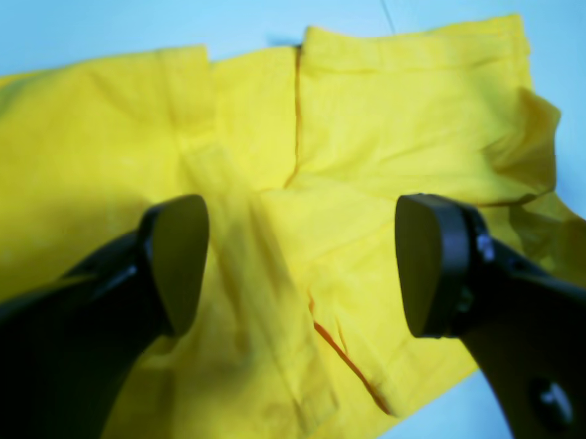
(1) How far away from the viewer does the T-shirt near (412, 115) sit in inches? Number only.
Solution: 9.0
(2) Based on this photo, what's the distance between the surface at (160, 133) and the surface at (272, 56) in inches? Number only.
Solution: 3.1
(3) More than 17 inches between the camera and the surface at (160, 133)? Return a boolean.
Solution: false
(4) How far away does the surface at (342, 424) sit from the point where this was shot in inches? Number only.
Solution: 7.0
